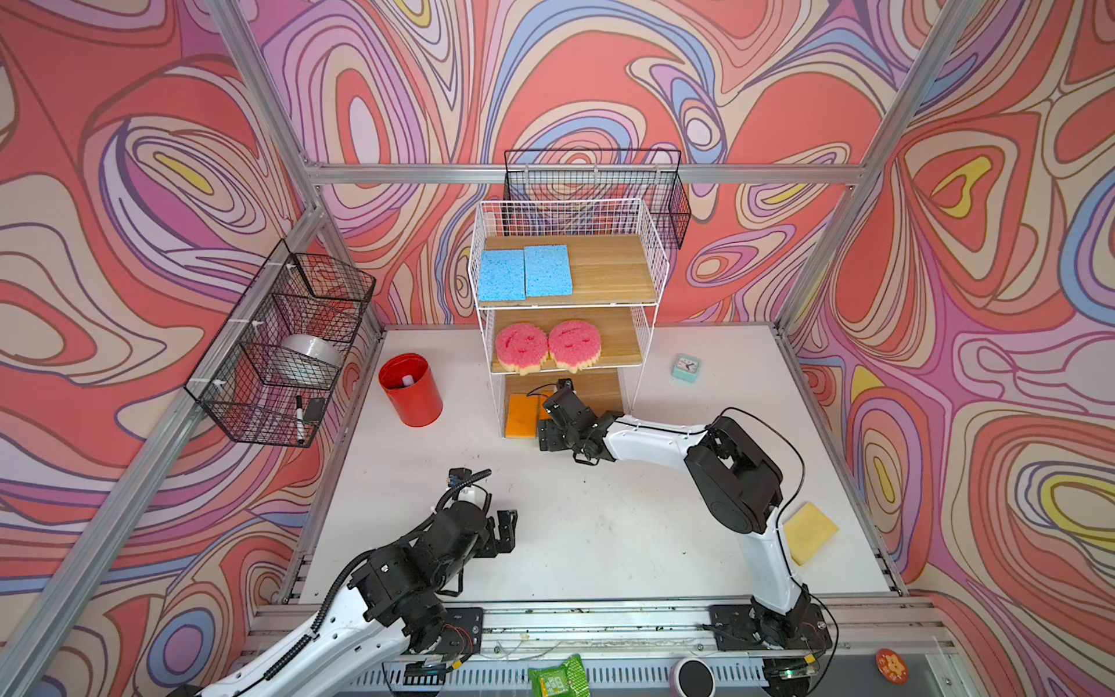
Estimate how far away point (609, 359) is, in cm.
82.4
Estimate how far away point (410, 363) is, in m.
0.97
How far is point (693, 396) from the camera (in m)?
1.10
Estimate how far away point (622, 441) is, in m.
0.67
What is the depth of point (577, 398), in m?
0.78
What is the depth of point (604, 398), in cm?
104.7
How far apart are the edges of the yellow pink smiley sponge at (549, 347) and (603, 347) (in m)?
0.10
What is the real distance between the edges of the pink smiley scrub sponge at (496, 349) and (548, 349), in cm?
9.7
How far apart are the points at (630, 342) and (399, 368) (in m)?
0.52
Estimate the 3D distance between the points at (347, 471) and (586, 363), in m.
0.59
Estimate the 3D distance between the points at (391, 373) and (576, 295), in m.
0.50
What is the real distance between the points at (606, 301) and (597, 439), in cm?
23.1
